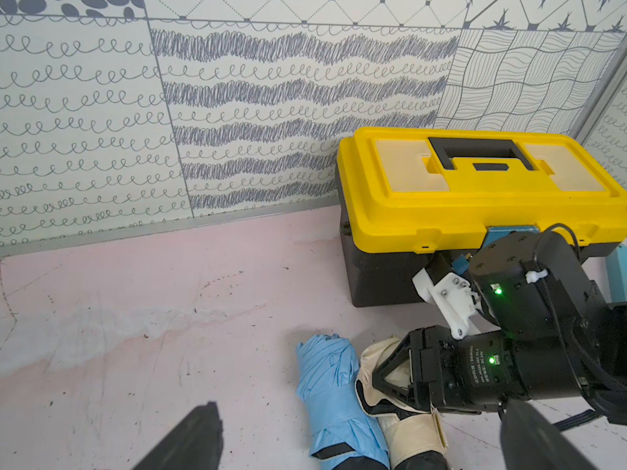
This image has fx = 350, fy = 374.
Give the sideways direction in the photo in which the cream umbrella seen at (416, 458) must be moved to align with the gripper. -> Left
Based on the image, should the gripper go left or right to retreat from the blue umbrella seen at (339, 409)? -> Right
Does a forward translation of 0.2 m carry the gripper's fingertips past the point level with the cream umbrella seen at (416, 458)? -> Yes
